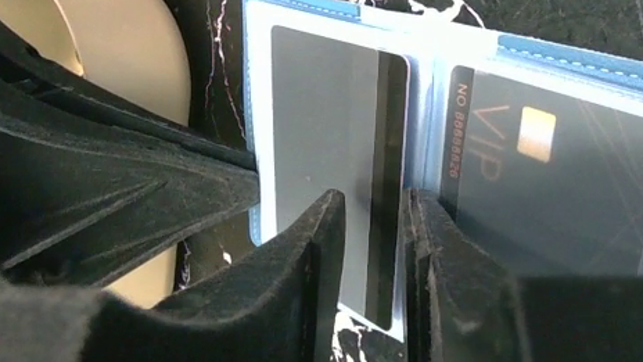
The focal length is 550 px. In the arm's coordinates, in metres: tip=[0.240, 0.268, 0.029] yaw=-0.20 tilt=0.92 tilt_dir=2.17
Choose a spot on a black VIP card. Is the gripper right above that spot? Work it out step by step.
Black VIP card: at (553, 174)
Spot straight below the gripper: (380, 194)
Gap right in the image ≈ 0.048 m
Gap up in the image ≈ 0.018 m
Image right, in the arm's axes = (cos(yaw), sin(yaw)) = (cos(-0.20), sin(-0.20)) = (0.980, -0.199)
Image up, in the arm's axes = (-sin(yaw), cos(yaw)) = (0.199, 0.980)
Move = gap right × image right + gap up × image up = 0.048 × (0.980, -0.199) + 0.018 × (0.199, 0.980) = (0.051, 0.008) m
New position = tip + move = (0.240, 0.268) + (0.051, 0.008) = (0.291, 0.276) m
Distance to move = √(0.051² + 0.008²) = 0.052 m
Lined up (within 0.02 m)? 0.052 ≥ 0.02, so no
